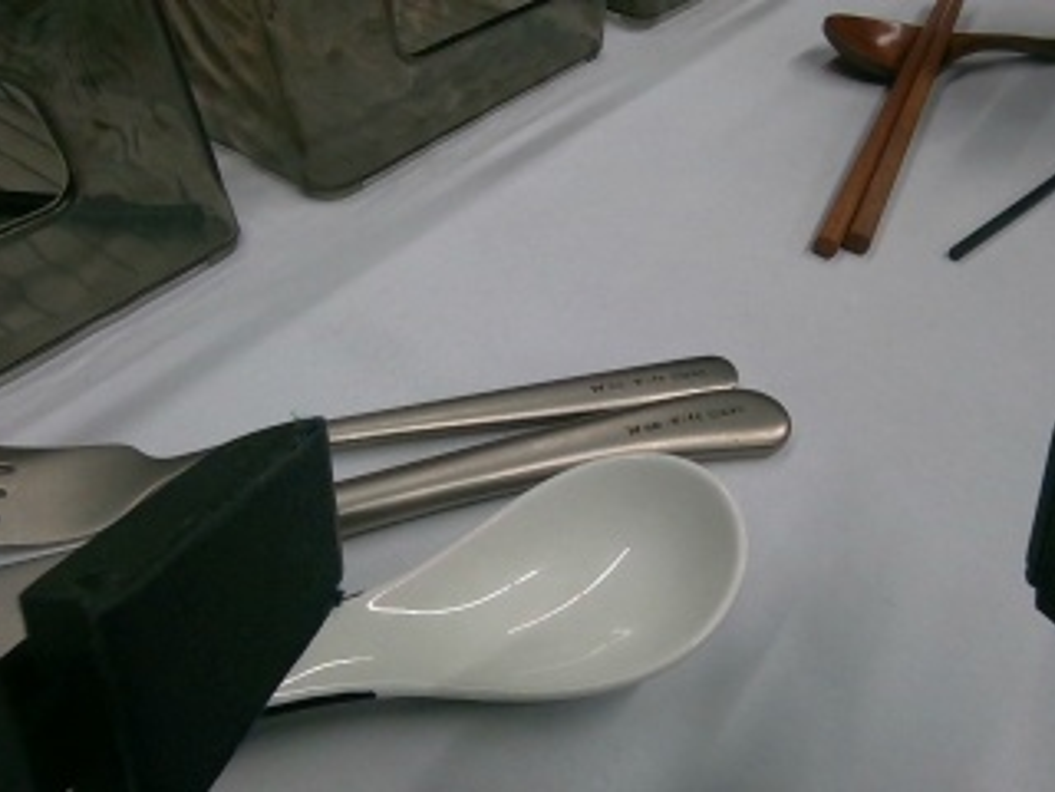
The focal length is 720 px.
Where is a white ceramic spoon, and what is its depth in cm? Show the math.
Location: (568, 602)
Edges: (363, 695), (734, 509)
Size in pixels = √((734 - 363)² + (695 - 509)²) = 415 px
True size ≈ 7.0 cm
Distance = focal length · true size / size in pixels = 720 · 7.0 / 415 = 12.1 cm
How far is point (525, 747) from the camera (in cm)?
12.2
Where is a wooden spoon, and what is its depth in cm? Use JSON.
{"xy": [868, 41], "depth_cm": 29.5}
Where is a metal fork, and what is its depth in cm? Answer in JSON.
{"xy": [4, 496], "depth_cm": 14.0}
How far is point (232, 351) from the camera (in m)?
0.174
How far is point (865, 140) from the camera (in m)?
0.272
